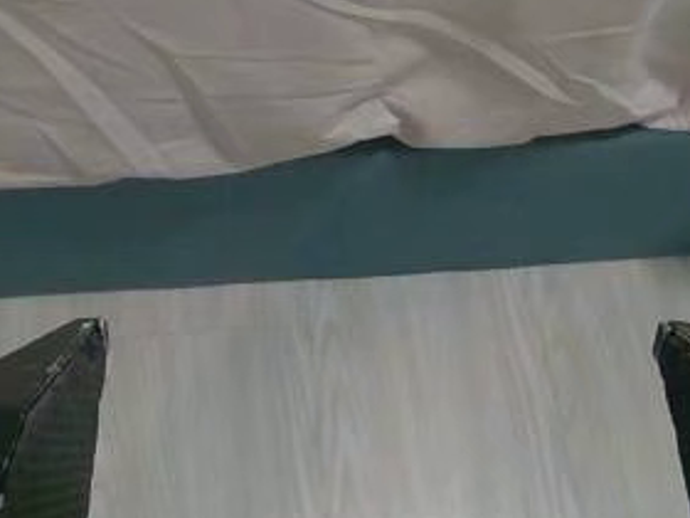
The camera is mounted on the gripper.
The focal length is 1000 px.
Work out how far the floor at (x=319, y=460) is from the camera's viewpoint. Somewhere near 30.2 inches.
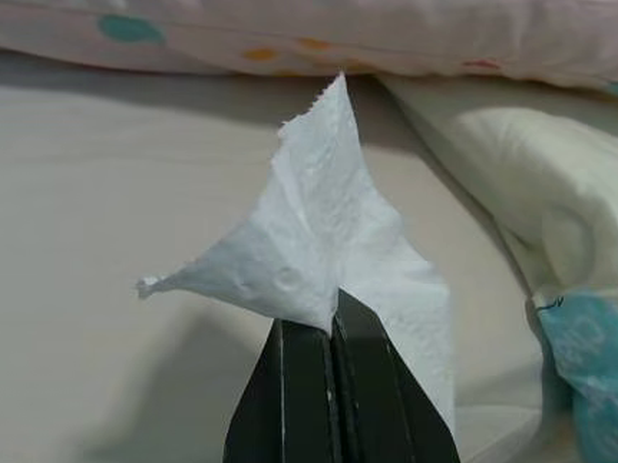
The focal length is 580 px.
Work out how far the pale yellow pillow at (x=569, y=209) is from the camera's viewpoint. Somewhere near 10.7 inches.
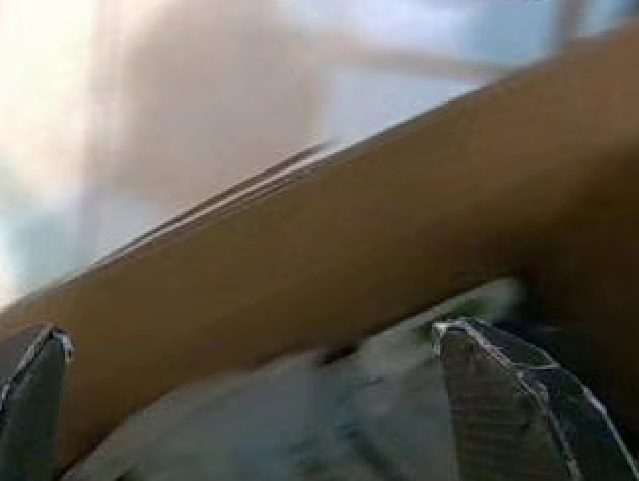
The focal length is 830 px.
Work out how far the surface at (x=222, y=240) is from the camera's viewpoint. Somewhere near 14.5 inches.
